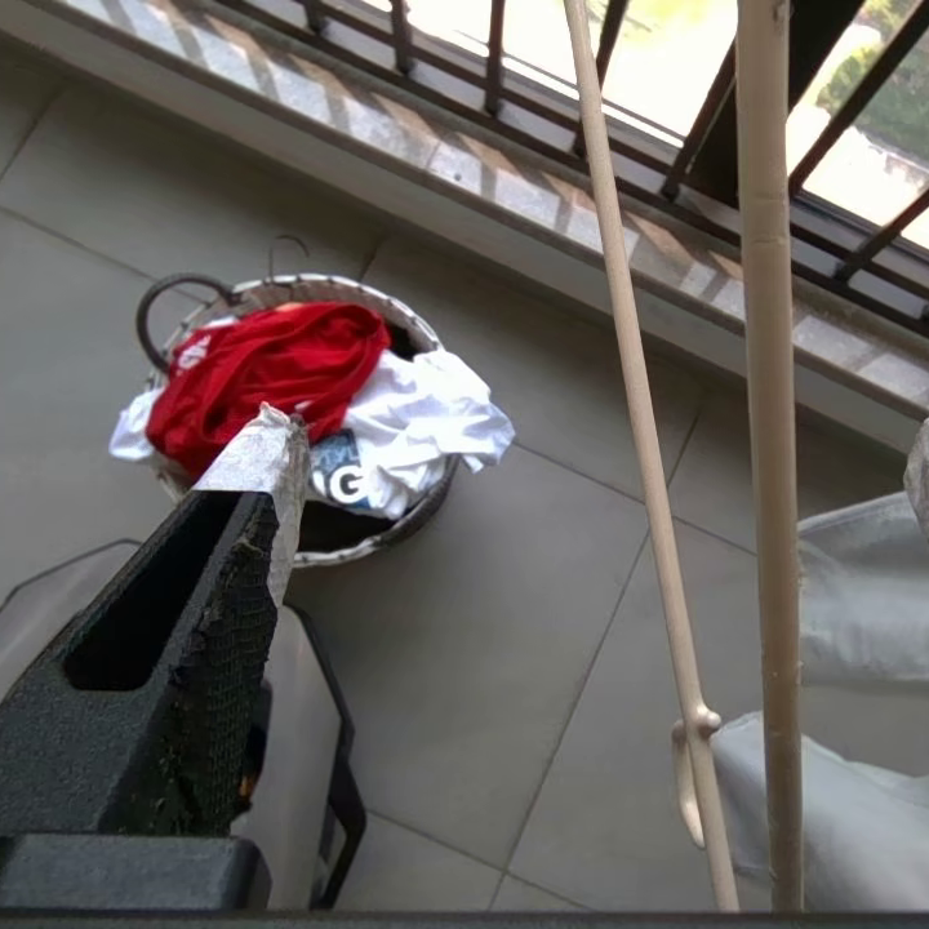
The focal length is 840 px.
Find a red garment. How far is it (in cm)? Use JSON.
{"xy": [287, 359], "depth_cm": 95.3}
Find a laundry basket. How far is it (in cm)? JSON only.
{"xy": [343, 537], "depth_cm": 101.4}
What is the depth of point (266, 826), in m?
1.00
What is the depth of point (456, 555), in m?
1.34
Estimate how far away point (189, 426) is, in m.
0.91
